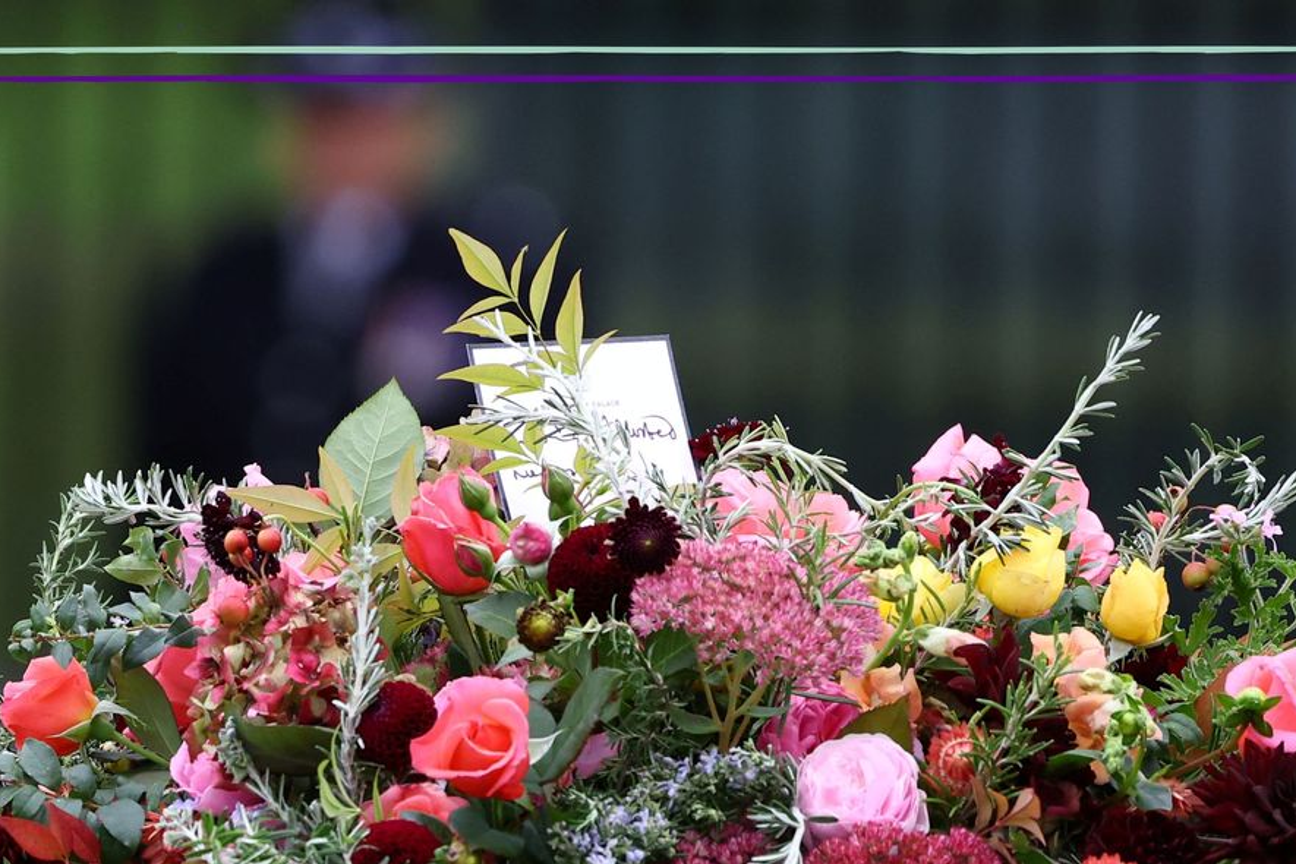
> For the pink sedum flower cluster at pixel (x=754, y=614) and the white card at pixel (x=609, y=396), which is farther from the camera?
Options: the white card | the pink sedum flower cluster
the white card
> Tell me how far it is between the flower arrangement at pixel (x=590, y=759) and the pink sedum flower cluster at pixel (x=754, y=614).
Options: 0.5 m | 0.1 m | 0.2 m | 1.0 m
0.1 m
> Estimate depth: the dark red dahlia at pixel (x=1289, y=833).
Options: 2.9 m | 1.3 m
1.3 m
> Distance from camera to the flower arrangement at pixel (x=590, y=759): does it exceed 2.2 m?
Options: Yes | No
No
> How far from the camera would you say pixel (x=970, y=599) is?
Options: 2.8 m | 1.5 m | 10.3 m | 5.4 m
1.5 m
> Camera distance of pixel (x=352, y=756)?
Options: 0.7 m | 1.3 m | 0.4 m | 2.2 m
1.3 m
